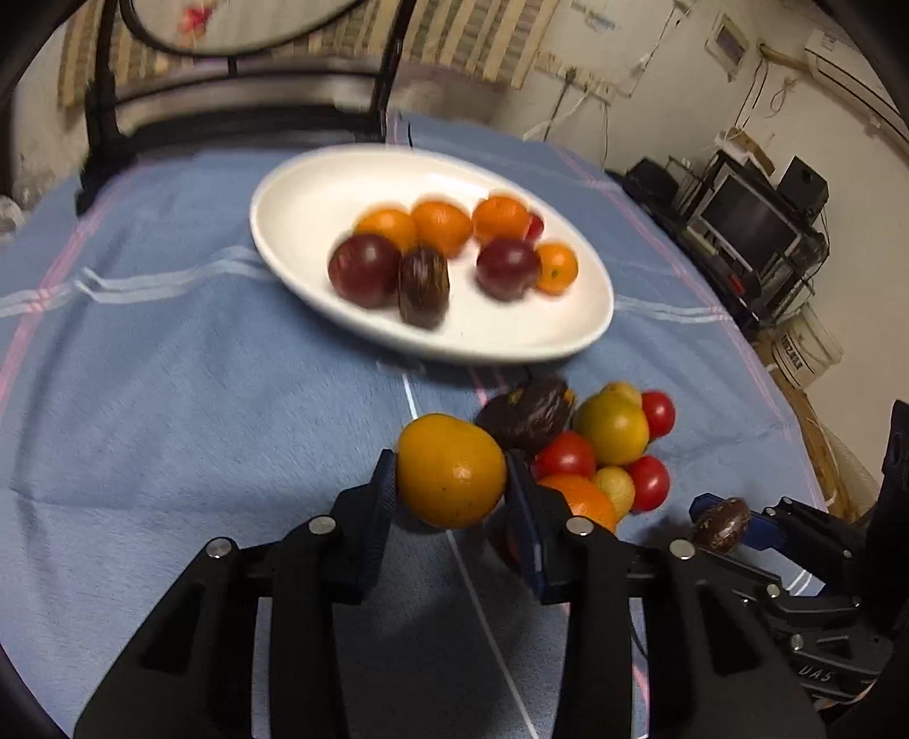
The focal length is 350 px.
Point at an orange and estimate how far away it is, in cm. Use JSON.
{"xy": [452, 475], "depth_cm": 10.2}
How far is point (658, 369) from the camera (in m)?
0.238
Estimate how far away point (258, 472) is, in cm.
12.1
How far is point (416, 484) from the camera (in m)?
0.105
